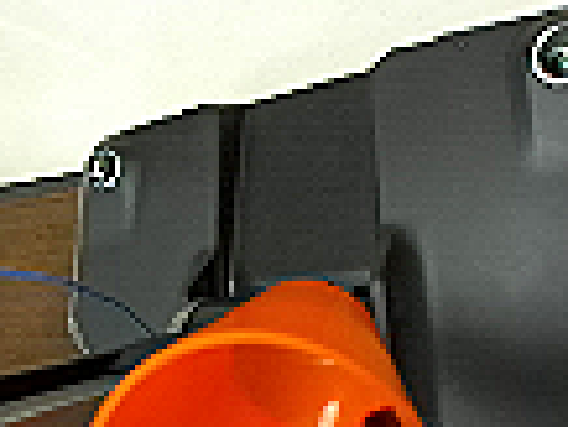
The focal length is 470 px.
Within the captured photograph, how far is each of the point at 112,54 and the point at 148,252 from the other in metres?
0.656

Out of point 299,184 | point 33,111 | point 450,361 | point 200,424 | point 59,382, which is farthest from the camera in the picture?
point 33,111

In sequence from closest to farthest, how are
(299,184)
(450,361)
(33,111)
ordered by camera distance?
(450,361)
(299,184)
(33,111)

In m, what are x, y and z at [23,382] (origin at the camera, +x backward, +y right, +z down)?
(-0.257, -0.135, 0.089)

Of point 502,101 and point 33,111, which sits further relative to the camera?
point 33,111

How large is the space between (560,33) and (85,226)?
1.930 ft

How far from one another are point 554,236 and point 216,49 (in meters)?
0.747

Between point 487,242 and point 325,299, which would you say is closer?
point 325,299

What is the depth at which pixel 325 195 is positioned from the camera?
0.513 metres

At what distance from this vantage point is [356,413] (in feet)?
0.529

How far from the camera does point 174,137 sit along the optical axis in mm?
604

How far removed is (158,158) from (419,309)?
37.7 cm

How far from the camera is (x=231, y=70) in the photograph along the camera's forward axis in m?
0.912

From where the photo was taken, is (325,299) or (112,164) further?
(112,164)

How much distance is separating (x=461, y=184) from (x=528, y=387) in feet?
0.582

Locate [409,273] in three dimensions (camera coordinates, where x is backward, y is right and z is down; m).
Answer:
(-0.412, 0.112, 0.054)

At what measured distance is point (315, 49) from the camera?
82.7cm

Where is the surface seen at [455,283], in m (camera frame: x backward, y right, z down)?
(-0.392, 0.148, 0.061)

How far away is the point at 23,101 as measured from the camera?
1.185m

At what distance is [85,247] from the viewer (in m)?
0.644

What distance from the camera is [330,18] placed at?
81.8 centimetres

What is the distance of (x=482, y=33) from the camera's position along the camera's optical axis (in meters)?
0.430

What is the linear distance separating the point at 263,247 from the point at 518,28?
1.108 feet
